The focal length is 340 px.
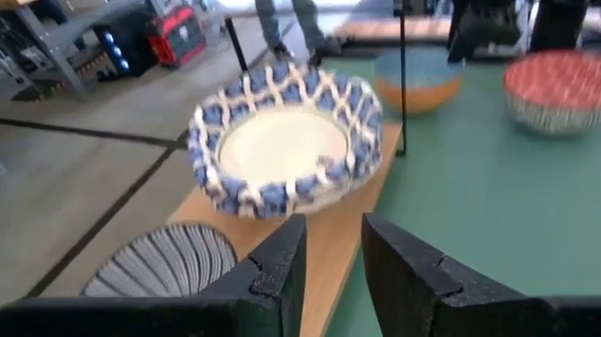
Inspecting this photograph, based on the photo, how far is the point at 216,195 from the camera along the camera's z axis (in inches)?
11.76

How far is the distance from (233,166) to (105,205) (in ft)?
6.396

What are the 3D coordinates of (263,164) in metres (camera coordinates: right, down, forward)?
(-0.037, -0.004, 0.346)

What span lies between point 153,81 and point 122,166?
1.213m

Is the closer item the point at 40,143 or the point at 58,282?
the point at 58,282

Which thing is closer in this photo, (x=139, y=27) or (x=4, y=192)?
(x=4, y=192)

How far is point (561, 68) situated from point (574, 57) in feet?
0.056

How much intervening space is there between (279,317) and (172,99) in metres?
2.966

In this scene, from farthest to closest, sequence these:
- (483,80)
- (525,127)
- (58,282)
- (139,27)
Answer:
1. (139,27)
2. (58,282)
3. (483,80)
4. (525,127)

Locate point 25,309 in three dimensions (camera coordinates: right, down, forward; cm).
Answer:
(-2.8, 1.5, 3.5)

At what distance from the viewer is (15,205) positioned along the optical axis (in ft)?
7.118

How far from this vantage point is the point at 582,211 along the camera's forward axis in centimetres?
32.2

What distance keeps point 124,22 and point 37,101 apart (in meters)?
1.278

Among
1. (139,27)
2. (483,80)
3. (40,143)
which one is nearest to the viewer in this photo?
(483,80)

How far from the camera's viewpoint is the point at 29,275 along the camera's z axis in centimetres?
168.5

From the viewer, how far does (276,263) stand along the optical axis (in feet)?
0.233

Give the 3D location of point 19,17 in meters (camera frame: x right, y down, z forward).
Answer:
(-2.289, -1.232, 2.771)

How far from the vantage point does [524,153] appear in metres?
0.392

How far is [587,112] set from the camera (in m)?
0.344

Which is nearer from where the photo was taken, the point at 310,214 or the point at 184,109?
the point at 310,214

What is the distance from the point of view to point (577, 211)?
0.324m

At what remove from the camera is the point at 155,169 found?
2.114 metres

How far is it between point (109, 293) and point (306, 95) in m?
0.269
